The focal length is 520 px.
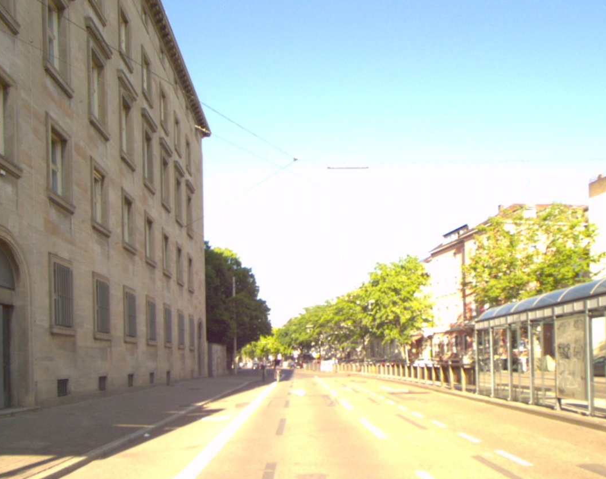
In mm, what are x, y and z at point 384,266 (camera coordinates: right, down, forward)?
(10436, 3788, 67882)

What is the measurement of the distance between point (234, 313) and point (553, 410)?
141 ft

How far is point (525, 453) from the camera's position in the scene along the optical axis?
25.9ft

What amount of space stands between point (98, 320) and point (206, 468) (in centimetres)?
1292

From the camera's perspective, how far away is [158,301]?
2746 centimetres

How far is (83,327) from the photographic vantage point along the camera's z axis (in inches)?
691

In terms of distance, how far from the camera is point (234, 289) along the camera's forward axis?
58.1 metres

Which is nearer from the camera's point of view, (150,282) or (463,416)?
(463,416)

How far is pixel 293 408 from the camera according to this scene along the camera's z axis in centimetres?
1624

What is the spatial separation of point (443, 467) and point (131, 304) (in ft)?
60.1

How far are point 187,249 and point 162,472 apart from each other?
95.0 ft

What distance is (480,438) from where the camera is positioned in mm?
9448

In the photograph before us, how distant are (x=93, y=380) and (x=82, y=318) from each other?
2303 millimetres

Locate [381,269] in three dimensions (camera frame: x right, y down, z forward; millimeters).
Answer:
(10316, 4143, 69744)

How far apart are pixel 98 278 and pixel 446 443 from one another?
14655mm

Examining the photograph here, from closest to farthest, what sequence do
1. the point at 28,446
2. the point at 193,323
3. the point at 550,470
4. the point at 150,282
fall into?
1. the point at 550,470
2. the point at 28,446
3. the point at 150,282
4. the point at 193,323

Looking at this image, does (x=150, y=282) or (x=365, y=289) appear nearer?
(x=150, y=282)

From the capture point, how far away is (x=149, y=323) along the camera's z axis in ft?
82.8

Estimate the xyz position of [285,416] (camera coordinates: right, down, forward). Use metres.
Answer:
(-0.53, 5.05, 14.26)

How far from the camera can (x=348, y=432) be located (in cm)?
1093

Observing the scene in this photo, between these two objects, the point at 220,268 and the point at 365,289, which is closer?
the point at 220,268

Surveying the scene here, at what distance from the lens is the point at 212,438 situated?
1054 cm

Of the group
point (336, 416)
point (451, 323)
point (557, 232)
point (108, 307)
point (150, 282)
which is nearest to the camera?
point (336, 416)
